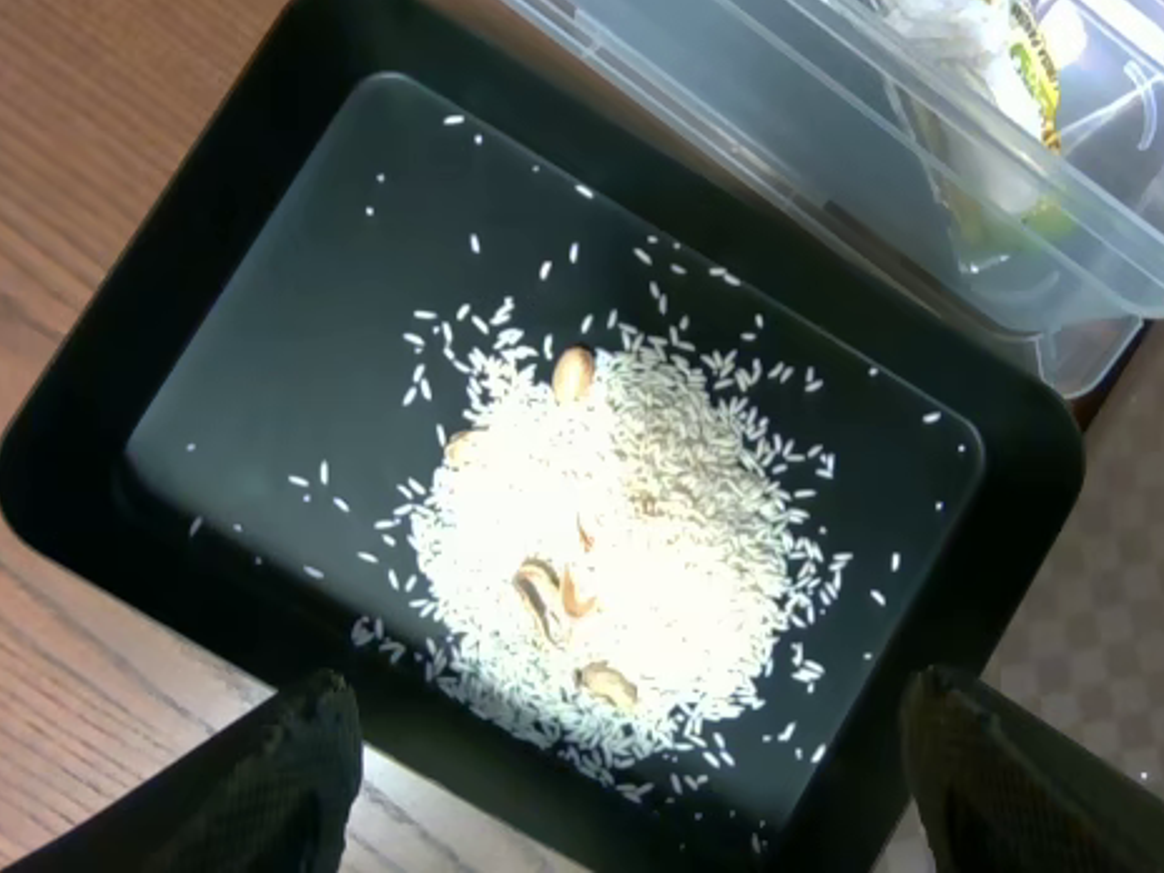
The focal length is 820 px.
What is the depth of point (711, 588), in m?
0.266
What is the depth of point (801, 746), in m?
0.269
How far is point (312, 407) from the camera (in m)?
0.262
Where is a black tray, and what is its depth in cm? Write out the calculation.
Position in the image: (227, 380)
Opposite edges: (380, 748), (711, 186)
Size in the image = √((711 - 380)² + (748 - 186)²) = 652 px
Real size ≈ 19.3 cm
Depth = focal length × real size / size in the image = 820 × 19.3 / 652 = 24.3 cm
